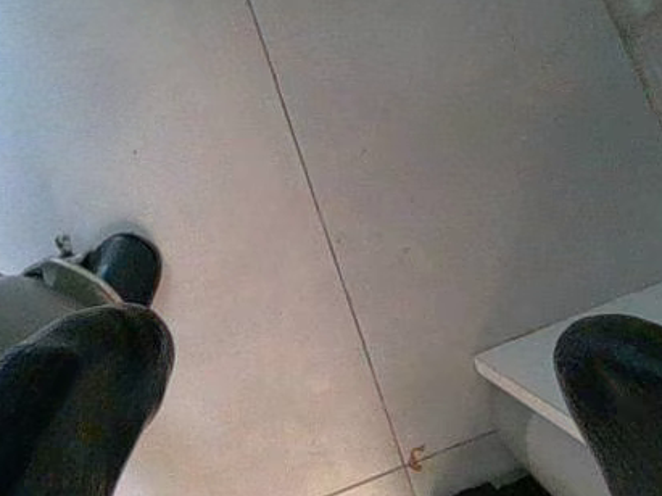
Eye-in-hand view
Q: the depth at pixel (376, 8)? [inches] A rough figure will do.
A: Its depth is about 26 inches.
Q: Can you tell how far pixel (640, 467) is from the camera? [inches] A rough figure will do.
A: Approximately 3 inches.
Q: Measure how far pixel (269, 310) and pixel (24, 198) are from each other. [inches] A rough figure will do.
A: roughly 10 inches
